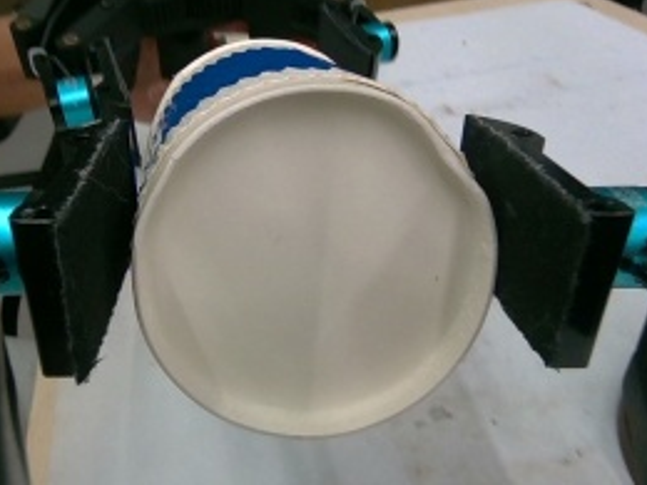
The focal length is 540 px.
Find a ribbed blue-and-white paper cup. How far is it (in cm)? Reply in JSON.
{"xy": [314, 237], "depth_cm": 8.3}
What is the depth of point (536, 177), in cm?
8.1
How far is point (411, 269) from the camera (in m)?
0.086
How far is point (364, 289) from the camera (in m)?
0.086
